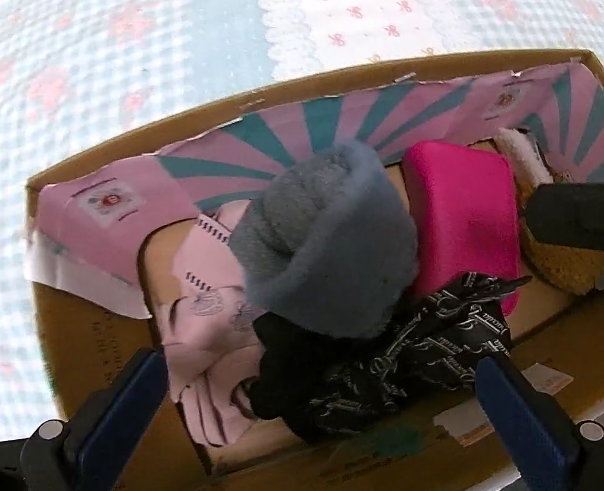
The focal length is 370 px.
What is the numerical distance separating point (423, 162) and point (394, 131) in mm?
25

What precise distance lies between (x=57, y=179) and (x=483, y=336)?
22.3cm

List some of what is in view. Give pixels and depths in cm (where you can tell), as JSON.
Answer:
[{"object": "checked bedspread", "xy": [24, 93]}, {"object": "black printed cloth", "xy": [382, 372], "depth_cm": 18.0}, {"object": "grey fleece roll", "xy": [328, 236], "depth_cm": 16.5}, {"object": "pink cloth", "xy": [203, 313], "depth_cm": 21.2}, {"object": "magenta pouch", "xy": [465, 206], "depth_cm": 19.1}, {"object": "cardboard box", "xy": [96, 336]}]

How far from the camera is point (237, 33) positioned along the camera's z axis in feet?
0.853

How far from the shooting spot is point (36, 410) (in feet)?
0.645

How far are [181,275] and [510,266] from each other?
0.200 meters

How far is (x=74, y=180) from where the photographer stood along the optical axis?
0.483ft

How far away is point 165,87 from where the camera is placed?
0.248 metres

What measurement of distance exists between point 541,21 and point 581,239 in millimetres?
361

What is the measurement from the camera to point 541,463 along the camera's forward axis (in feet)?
0.201

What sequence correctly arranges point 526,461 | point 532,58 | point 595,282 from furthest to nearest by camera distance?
point 595,282, point 532,58, point 526,461

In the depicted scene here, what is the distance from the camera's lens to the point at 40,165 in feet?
0.766

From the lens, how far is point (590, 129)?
0.170 meters

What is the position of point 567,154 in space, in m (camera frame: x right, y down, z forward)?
(0.184, -0.066, 0.198)

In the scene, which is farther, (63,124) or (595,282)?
(63,124)

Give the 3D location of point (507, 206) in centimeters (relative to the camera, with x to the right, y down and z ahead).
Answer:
(12.4, -2.5, 19.3)

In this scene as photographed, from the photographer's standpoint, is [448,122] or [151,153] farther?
[448,122]

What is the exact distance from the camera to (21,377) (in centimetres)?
20.1
